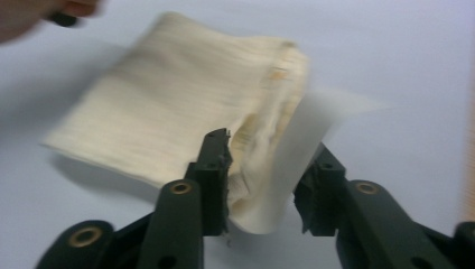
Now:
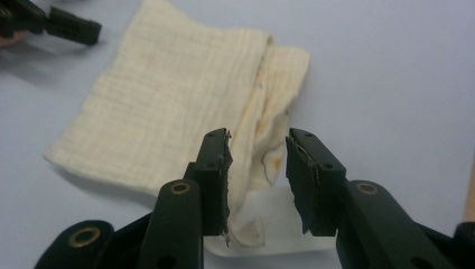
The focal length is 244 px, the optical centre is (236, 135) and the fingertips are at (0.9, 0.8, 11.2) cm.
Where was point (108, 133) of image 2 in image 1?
[112, 123]
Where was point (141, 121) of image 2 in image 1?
[147, 115]
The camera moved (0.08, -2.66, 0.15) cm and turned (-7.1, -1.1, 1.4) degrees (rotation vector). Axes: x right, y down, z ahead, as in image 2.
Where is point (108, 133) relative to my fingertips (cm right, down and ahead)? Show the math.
Match in image 1: (112, 123)
Lens distortion: small
Without the rotation = (112, 123) rotated by (7.1, 1.1, -1.4) degrees = (116, 96)
Parallax in y = 96 - 133 = -37 px
Pixels from centre = 96 - 135 = -39 px
Depth = (focal length * move down - pixels from centre * move ahead) / parallax = (244 * (-2.66) - (-39) * 0.15) / (-37) = (-649.04 - (-5.85)) / (-37) = -643.19 / (-37) = 17.4 cm
Right of the camera = (x - centre x) * depth / focal length = (108 - 236) * 17.4 / 244 = -9.1 cm
Down from the camera = (y - centre y) * depth / focal length = (133 - 135) * 17.4 / 244 = -0.1 cm
From the fingertips = (right, down, depth) - fingertips = (-9.1, -0.1, 17.4) - (0.9, 0.8, 11.2) = (-10.0, -0.9, 6.2) cm
Would closing now pinch that exact spot? no
